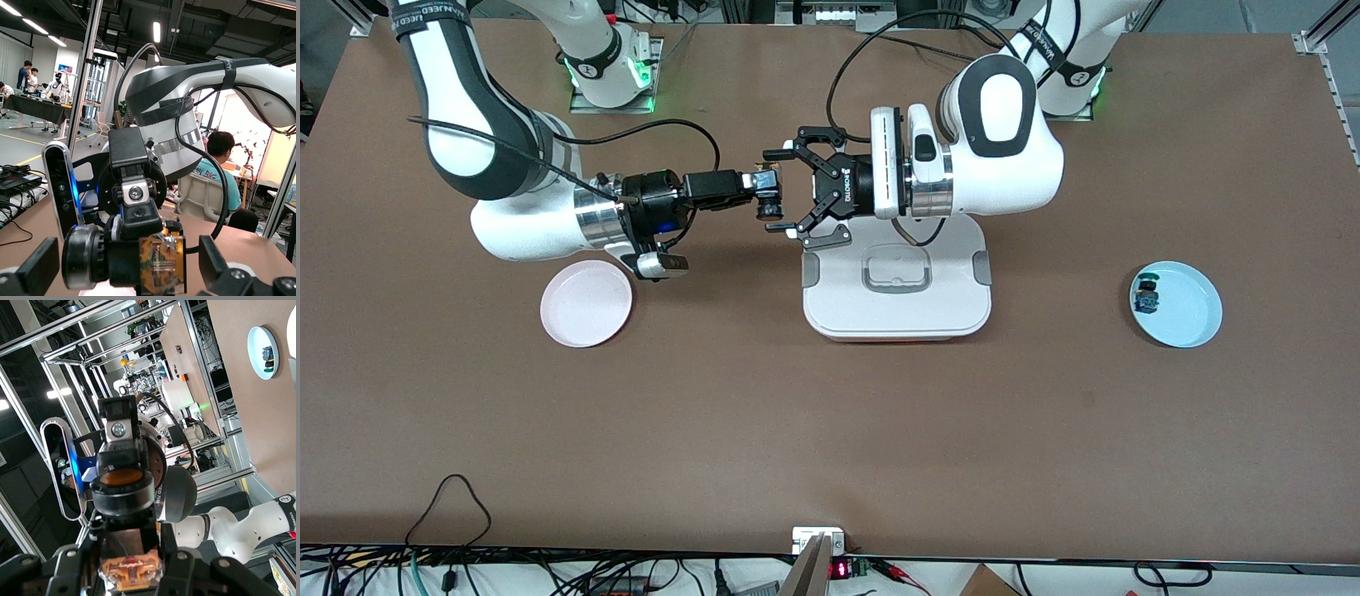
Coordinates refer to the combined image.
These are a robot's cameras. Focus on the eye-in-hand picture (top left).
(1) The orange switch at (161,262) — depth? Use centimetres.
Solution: Somewhere near 15.6 centimetres.
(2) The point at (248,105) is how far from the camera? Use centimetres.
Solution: 45.6 centimetres from the camera.
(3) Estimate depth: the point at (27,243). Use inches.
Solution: Around 32.6 inches.
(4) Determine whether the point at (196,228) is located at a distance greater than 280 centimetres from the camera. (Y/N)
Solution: N
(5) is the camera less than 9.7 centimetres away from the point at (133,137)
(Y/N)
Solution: N
